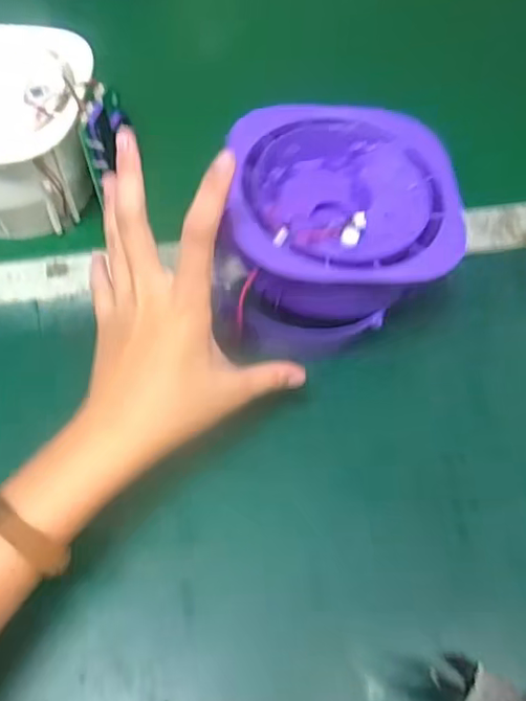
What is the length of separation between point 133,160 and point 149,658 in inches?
10.63

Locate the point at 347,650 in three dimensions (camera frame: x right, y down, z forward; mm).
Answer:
(45, 165, 356)

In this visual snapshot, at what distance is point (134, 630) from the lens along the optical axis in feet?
1.155

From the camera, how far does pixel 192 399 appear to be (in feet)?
1.051

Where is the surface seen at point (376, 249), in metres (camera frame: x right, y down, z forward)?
(0.064, -0.058, 0.365)

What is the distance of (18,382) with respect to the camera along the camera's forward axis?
419 mm

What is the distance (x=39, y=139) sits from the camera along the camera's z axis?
0.413 m

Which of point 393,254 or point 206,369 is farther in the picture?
point 393,254

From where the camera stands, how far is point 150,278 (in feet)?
1.073

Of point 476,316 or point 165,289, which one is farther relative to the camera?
point 476,316

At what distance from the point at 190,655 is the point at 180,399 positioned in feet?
0.478

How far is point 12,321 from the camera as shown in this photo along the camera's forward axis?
0.439 metres

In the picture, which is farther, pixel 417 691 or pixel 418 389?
pixel 418 389

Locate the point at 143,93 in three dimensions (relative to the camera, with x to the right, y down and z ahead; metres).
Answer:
(-0.147, -0.312, 0.751)

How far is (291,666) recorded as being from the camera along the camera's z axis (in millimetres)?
349

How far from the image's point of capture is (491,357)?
0.451 metres

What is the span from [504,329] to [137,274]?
0.269 meters

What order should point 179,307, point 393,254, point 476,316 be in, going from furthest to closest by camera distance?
point 476,316
point 393,254
point 179,307

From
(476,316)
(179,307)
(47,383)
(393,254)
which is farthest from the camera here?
(476,316)

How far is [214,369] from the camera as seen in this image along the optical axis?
13.13 inches

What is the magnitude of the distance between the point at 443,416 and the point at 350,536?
103 millimetres

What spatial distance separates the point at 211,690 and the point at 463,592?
15.2cm

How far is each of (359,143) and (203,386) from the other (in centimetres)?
19.9
